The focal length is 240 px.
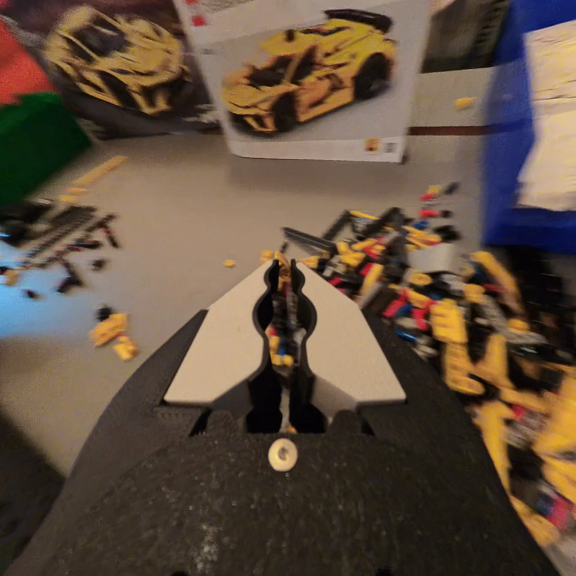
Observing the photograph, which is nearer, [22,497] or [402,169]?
[22,497]

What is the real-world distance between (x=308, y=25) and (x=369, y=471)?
36.1 cm

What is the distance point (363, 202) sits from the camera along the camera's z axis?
0.944 feet

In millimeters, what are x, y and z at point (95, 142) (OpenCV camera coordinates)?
(-471, -356, 590)

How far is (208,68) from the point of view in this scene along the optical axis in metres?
0.314

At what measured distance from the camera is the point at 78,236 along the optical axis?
0.386m

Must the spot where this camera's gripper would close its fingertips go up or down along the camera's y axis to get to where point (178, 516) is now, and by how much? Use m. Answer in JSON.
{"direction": "down", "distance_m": 0.055}

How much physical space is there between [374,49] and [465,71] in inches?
10.05

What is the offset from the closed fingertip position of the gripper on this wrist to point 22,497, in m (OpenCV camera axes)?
(-0.203, 0.176, 0.034)

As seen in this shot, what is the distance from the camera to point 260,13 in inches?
9.86

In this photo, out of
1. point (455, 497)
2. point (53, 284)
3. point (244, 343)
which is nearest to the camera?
point (455, 497)

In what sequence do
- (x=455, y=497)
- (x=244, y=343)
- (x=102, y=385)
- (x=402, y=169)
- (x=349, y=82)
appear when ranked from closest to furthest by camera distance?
(x=455, y=497) < (x=244, y=343) < (x=102, y=385) < (x=349, y=82) < (x=402, y=169)

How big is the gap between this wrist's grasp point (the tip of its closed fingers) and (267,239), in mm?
151

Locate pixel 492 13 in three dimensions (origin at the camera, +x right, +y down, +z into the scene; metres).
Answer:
(1.139, -1.528, 1.344)

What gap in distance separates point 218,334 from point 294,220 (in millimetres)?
239

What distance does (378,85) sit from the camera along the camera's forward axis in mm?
262

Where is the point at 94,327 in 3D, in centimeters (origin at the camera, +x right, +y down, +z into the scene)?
(-22.6, 4.6, 28.3)

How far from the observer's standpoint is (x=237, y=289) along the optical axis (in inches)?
4.23

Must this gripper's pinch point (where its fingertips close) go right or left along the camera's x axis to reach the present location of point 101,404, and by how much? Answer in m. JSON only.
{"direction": "left", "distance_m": 0.177}

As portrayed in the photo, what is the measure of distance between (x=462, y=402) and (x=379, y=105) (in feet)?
1.007

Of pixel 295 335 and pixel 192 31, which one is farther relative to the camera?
pixel 192 31

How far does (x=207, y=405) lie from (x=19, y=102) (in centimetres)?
93.9

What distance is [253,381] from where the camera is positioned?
6.9cm

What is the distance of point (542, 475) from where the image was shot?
13.6 cm

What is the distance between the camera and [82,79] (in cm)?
46.7

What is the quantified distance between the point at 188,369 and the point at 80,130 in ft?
2.484

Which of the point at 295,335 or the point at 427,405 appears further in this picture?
the point at 295,335
